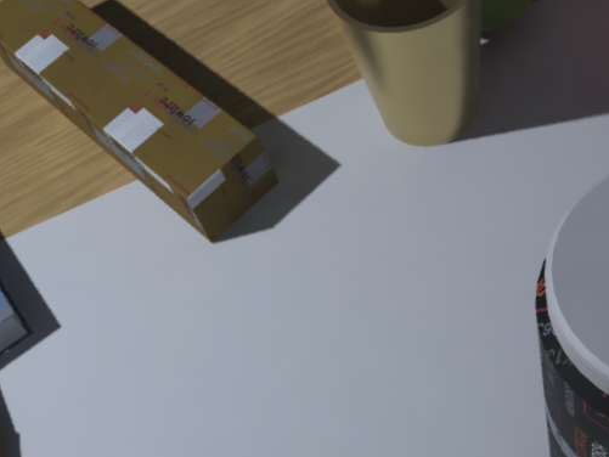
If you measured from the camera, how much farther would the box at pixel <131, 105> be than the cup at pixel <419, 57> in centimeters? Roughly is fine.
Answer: roughly 7 centimetres
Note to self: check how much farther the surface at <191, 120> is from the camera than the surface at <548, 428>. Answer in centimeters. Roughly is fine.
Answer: roughly 12 centimetres
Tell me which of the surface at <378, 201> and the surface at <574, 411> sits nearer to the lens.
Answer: the surface at <574, 411>
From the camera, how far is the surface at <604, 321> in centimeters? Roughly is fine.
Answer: roughly 29 centimetres
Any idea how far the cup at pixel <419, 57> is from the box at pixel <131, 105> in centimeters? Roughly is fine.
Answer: roughly 15 centimetres
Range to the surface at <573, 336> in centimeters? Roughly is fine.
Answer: roughly 29 centimetres
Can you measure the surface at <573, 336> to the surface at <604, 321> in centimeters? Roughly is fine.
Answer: roughly 1 centimetre
